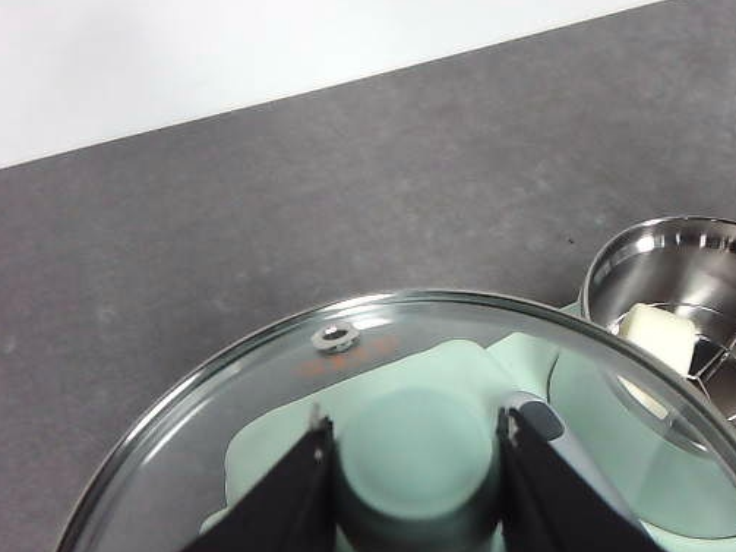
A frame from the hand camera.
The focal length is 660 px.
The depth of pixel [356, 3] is 638 millimeters.
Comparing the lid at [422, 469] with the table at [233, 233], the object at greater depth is the table.
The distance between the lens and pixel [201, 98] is 643 millimeters.
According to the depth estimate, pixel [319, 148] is 632 millimeters from the camera.
